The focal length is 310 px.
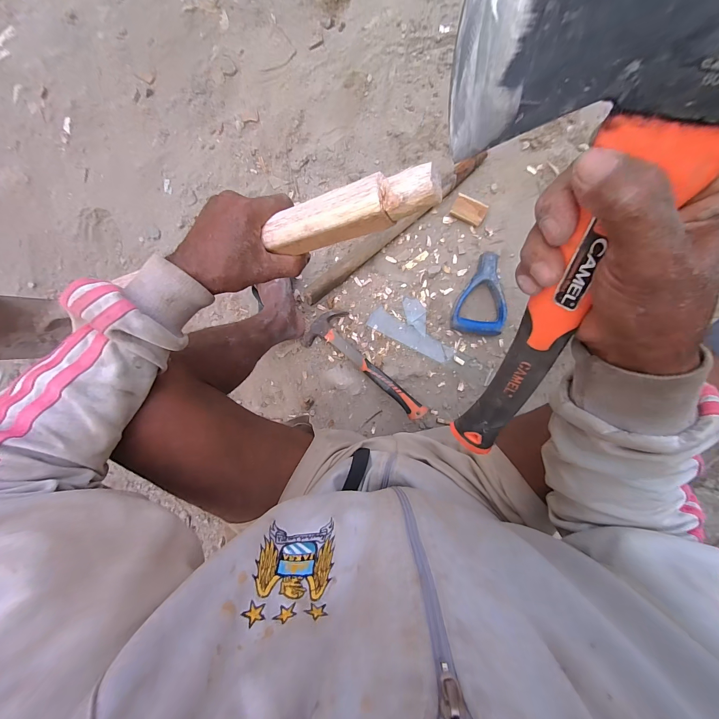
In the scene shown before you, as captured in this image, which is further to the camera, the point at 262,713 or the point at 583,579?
the point at 583,579

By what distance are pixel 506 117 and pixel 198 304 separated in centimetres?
27.0

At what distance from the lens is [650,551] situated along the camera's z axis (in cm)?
23.7

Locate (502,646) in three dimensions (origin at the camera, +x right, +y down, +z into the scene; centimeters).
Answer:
(7.8, 15.7, 16.7)

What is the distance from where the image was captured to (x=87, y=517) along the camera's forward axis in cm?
23.0

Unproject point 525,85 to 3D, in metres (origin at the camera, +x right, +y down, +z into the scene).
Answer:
(0.080, -0.132, 0.147)

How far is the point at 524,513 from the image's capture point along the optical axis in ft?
1.285

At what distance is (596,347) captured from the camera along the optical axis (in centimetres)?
20.3

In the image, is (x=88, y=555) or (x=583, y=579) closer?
(x=88, y=555)

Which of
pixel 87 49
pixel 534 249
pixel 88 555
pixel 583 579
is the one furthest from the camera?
pixel 87 49

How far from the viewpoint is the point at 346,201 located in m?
0.247

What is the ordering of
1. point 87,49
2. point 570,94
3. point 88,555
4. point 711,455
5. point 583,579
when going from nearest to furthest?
point 570,94
point 88,555
point 583,579
point 711,455
point 87,49

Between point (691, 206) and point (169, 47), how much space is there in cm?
107.4

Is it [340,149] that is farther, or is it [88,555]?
[340,149]

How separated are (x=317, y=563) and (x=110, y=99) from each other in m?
1.081

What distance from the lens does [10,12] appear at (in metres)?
0.776

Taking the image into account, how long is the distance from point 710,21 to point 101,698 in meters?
0.356

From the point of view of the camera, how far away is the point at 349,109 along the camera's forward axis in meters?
0.724

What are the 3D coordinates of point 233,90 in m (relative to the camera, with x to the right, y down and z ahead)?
(-0.301, -0.645, 0.734)

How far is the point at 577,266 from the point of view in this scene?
0.582ft

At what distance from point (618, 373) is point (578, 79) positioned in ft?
0.510

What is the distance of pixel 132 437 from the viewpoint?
28.8 cm

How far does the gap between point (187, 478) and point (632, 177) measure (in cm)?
42.1
